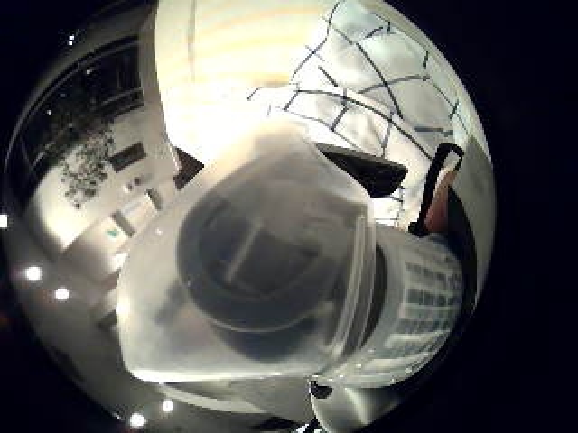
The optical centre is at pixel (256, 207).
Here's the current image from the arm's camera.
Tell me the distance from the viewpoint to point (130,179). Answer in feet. Around 7.0 ft.
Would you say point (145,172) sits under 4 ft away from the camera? No.
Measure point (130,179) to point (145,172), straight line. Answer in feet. Around 1.1 ft.
